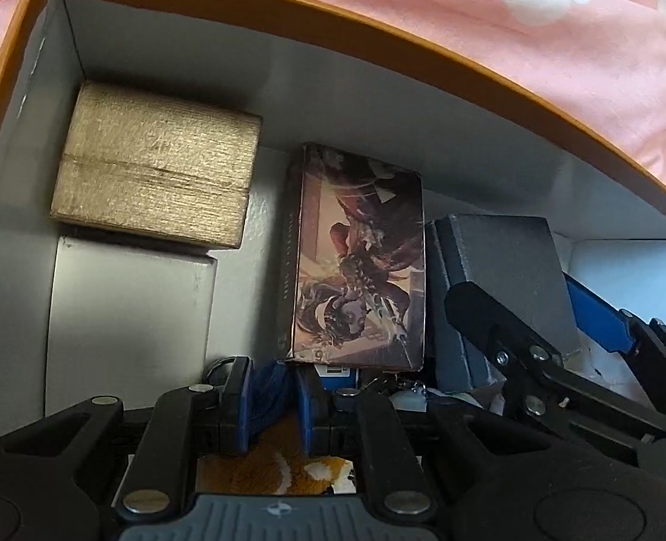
**Locate the illustrated rectangular card box and estimate the distance from the camera (inches).**
(363,256), 6.9 inches

**Where in the image can you see a plain white box?**
(131,310)

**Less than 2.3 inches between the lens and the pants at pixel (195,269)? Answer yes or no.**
not in view

**Where in the image can you see a gold textured box?**
(158,167)

